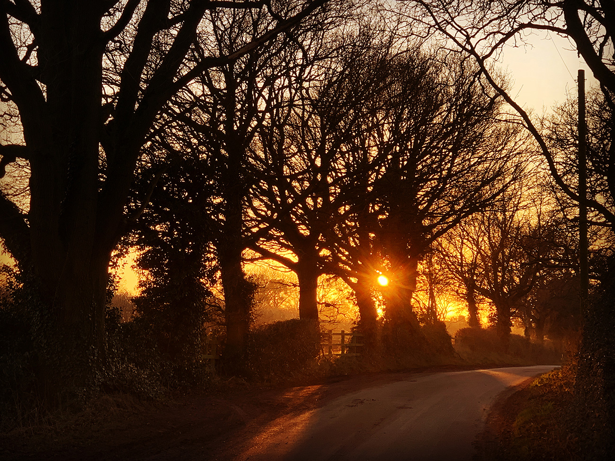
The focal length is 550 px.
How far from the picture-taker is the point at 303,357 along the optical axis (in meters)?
19.1

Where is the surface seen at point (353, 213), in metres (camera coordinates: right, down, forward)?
(1.71, -0.64, 20.16)

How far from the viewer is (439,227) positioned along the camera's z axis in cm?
2648

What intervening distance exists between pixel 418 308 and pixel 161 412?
66.7ft

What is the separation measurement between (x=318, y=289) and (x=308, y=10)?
65.9 ft

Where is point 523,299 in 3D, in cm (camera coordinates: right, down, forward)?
(1807, 577, 4569)

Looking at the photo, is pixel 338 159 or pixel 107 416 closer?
pixel 107 416

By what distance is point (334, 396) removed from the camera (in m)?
13.7

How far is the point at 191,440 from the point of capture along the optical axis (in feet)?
28.1

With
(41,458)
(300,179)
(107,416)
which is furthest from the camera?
(300,179)

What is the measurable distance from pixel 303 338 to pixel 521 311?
3752 cm

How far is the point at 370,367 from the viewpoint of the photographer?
868 inches

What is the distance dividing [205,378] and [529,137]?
56.5 ft

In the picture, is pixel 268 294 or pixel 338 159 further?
pixel 268 294

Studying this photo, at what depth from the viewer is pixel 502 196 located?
23.8 metres

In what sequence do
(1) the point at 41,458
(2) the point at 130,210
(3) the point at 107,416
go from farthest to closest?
(2) the point at 130,210 > (3) the point at 107,416 > (1) the point at 41,458

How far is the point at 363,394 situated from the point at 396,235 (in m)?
11.4

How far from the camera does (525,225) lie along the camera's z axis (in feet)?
106

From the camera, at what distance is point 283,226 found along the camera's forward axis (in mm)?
19734

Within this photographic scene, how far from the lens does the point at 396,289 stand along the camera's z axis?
25750mm

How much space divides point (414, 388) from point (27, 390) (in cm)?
1013

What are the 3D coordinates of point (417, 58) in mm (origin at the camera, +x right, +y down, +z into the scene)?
(3830, -6001, 19031)
